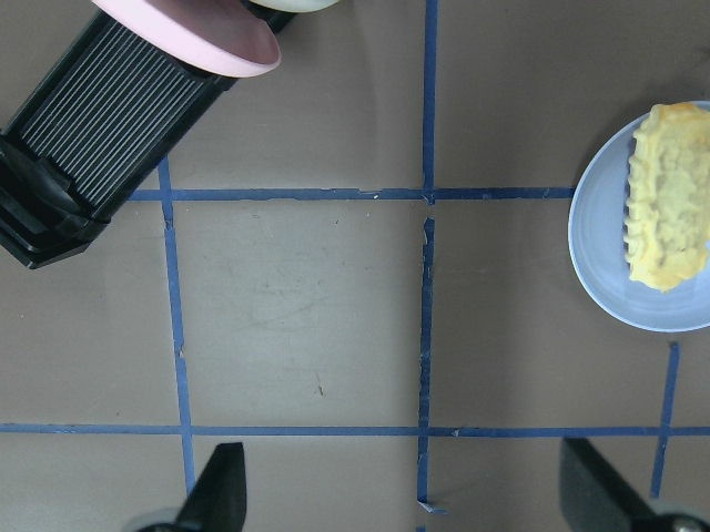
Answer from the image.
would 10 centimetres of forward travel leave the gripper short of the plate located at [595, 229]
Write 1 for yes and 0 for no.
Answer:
1
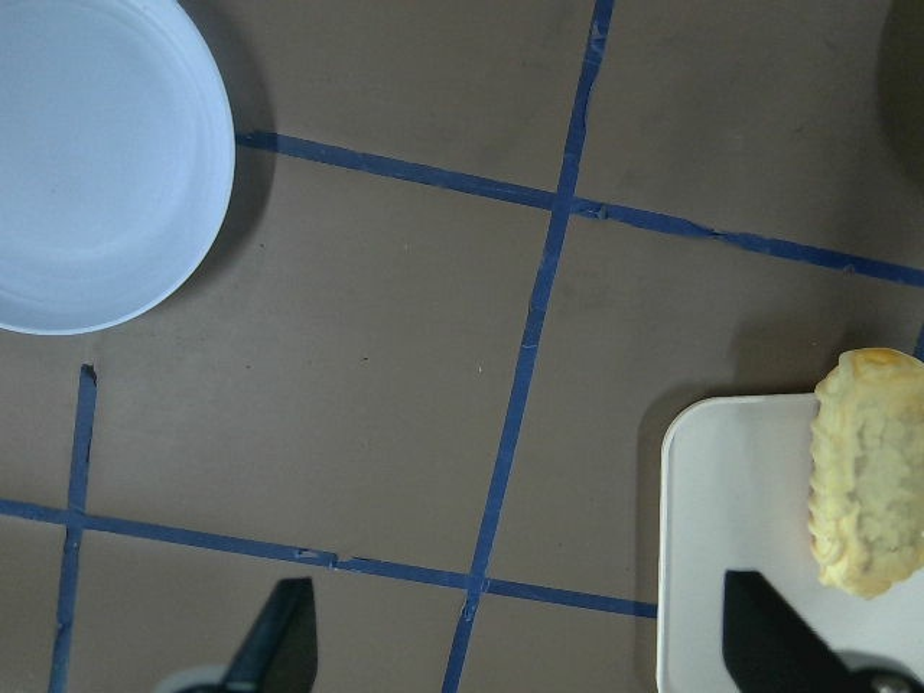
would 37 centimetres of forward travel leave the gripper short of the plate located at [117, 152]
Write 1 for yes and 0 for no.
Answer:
0
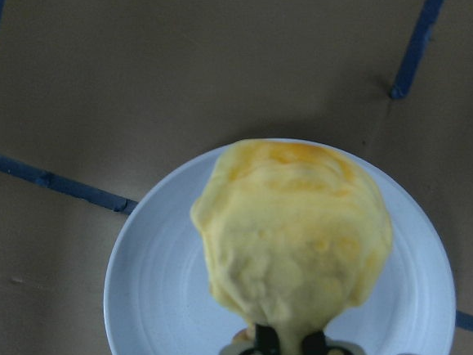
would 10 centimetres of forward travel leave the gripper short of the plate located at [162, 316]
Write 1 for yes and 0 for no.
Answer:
0
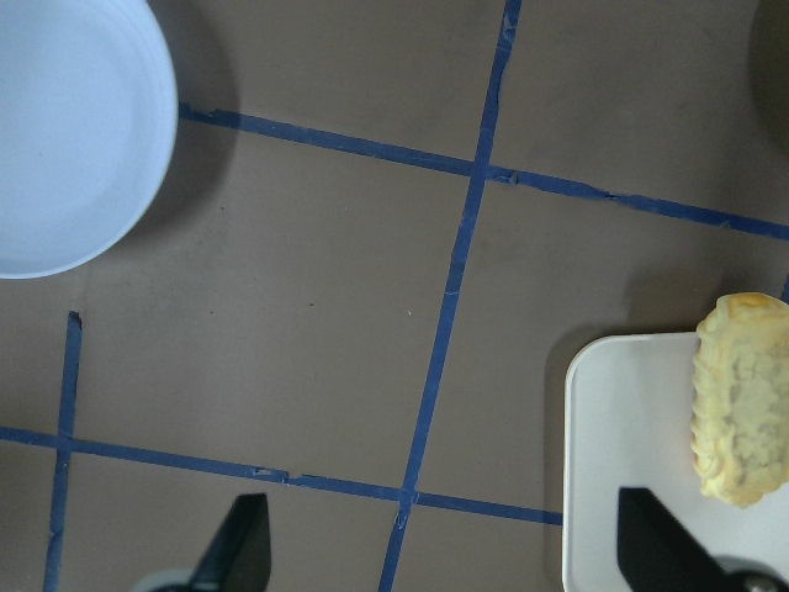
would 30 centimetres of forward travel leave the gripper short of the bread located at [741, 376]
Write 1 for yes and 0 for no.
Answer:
0
